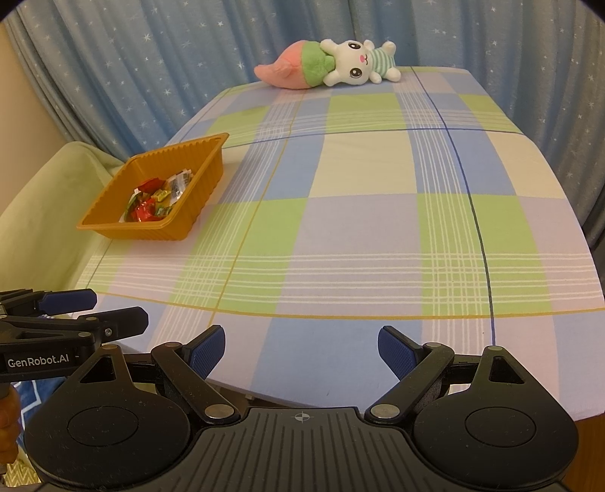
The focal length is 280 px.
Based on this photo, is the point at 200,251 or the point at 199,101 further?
the point at 199,101

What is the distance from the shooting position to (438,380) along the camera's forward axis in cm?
7.1

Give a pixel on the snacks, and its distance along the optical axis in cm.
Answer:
(155,201), 47.2 cm

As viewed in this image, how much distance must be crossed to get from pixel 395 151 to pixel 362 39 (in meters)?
0.55

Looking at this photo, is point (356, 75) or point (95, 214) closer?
point (95, 214)

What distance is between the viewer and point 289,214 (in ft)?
1.21

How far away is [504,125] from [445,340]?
1.459ft

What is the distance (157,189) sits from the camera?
0.48 m

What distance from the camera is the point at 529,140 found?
34.9 centimetres

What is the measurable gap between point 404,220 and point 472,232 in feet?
0.28

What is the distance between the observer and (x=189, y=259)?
1.206 ft

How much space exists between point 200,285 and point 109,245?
0.891 ft

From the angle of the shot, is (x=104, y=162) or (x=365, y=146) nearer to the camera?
(x=365, y=146)

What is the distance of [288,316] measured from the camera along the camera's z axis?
0.28 m

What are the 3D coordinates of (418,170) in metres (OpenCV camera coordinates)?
(0.166, -0.131, 0.364)

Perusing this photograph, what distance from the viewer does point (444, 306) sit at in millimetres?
245

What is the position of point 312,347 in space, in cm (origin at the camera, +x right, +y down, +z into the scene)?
(1.0, 8.1, 25.7)

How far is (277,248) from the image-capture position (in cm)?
34.0
